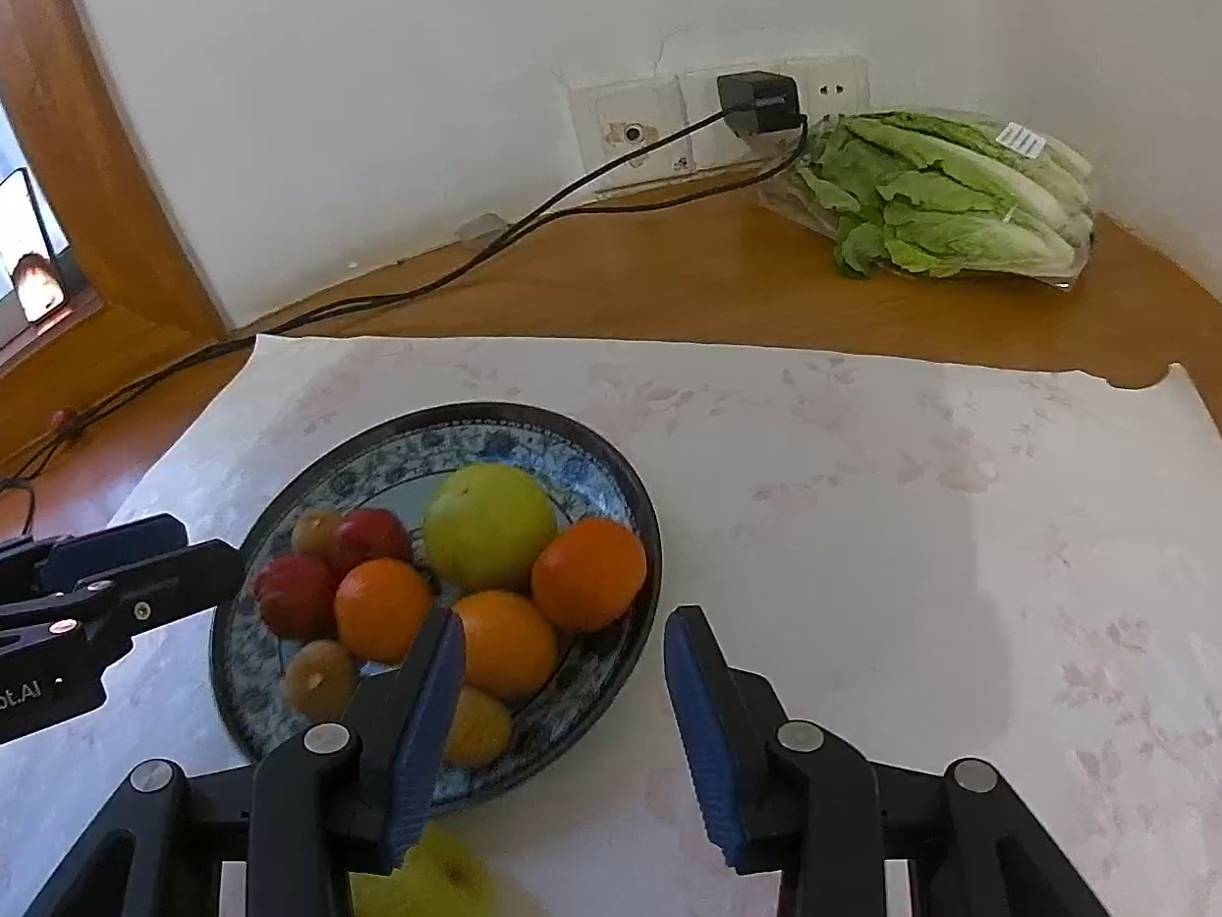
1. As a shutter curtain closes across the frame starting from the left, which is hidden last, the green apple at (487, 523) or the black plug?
The black plug
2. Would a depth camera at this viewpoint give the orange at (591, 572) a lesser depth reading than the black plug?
Yes
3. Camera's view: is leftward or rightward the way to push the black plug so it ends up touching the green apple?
Leftward
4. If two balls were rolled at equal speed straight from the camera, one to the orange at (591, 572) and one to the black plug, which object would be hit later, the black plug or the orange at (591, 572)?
The black plug
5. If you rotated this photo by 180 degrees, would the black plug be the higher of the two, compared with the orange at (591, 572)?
No
